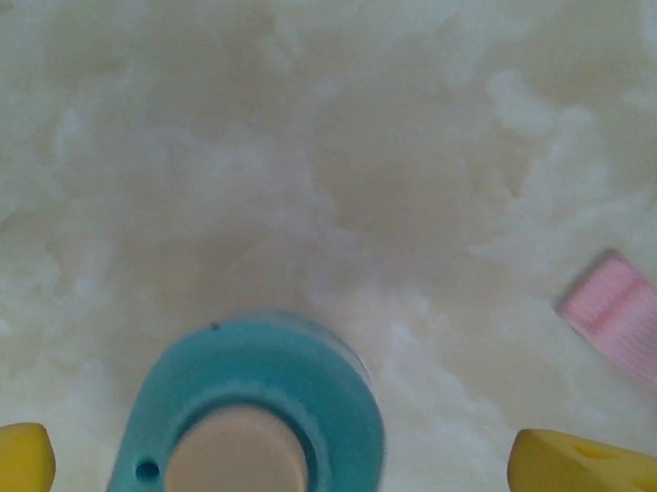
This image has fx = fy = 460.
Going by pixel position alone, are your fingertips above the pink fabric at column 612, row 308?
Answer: no
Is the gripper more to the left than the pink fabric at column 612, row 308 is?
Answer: yes
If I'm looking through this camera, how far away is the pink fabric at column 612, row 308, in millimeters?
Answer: 151 millimetres
